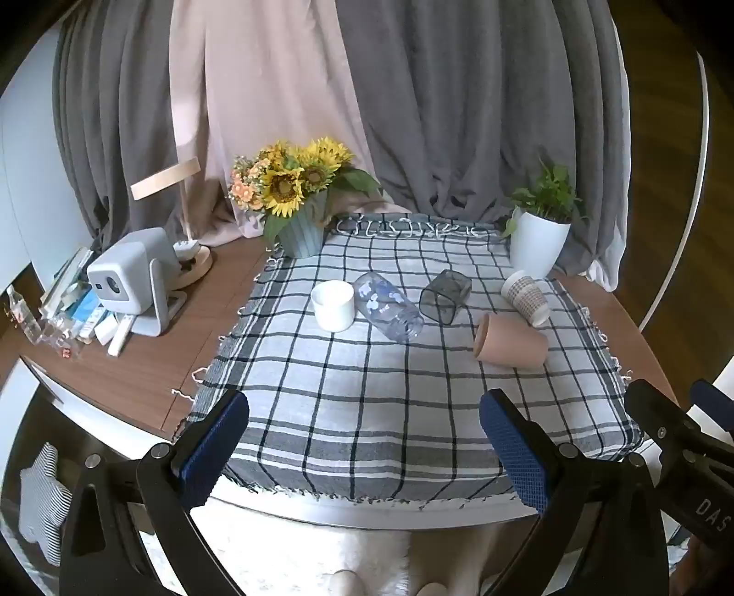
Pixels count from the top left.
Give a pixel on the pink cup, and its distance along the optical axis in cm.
x=509, y=342, 36.2 cm

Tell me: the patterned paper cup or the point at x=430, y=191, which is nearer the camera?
patterned paper cup

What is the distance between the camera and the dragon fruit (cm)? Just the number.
not in this picture

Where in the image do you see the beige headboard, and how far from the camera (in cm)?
no beige headboard in view

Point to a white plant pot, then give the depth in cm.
x=538, y=245, 52.0 cm

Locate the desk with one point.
x=152, y=367

